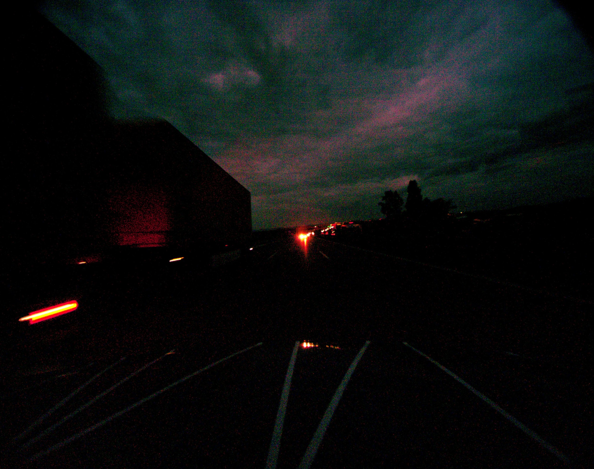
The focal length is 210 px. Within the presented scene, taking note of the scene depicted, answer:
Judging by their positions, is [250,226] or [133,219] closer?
[133,219]

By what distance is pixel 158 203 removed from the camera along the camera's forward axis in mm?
4472

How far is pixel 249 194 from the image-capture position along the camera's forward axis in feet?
37.8

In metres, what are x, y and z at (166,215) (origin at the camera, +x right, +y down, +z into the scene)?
(-2.79, -0.46, 4.42)

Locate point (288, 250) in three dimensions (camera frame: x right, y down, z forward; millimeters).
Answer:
(-972, 1391, 21389)

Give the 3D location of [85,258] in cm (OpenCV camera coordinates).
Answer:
(-269, 27, 264)

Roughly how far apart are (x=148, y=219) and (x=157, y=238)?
18.5 inches

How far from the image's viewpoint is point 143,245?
4458 millimetres

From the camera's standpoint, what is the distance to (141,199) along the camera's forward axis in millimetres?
4475

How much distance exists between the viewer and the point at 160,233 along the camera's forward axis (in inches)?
176

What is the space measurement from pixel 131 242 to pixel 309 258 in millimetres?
10671

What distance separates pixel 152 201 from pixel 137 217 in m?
0.51

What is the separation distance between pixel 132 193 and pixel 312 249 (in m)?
17.3

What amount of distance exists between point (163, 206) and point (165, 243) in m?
0.79

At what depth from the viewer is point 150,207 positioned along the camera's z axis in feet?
14.7

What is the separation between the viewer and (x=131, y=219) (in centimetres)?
449

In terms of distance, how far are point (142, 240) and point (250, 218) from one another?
7202mm

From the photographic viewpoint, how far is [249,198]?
454 inches

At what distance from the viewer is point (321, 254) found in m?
16.6

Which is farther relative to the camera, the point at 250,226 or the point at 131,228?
the point at 250,226
